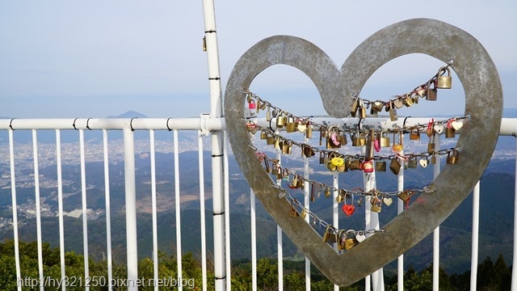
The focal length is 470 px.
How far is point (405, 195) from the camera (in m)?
1.88
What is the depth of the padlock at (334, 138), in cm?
193.8
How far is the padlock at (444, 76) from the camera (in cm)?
167.8
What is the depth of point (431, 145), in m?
1.78
